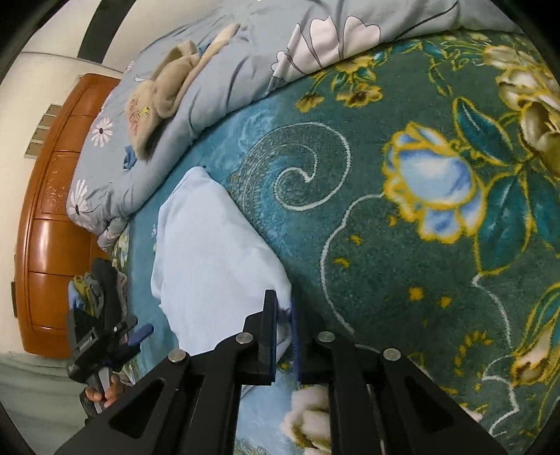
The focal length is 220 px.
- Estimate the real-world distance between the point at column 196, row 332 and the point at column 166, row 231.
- Approximately 0.140 m.
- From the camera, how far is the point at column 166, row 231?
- The depth is 0.258 m.
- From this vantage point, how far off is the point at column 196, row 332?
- I'd say 0.195 m.
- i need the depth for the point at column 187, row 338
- Somewhere near 0.203 m.
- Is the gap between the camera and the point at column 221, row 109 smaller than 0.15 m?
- Nope.
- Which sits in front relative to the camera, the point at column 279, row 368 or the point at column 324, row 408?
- The point at column 324, row 408, it seems.
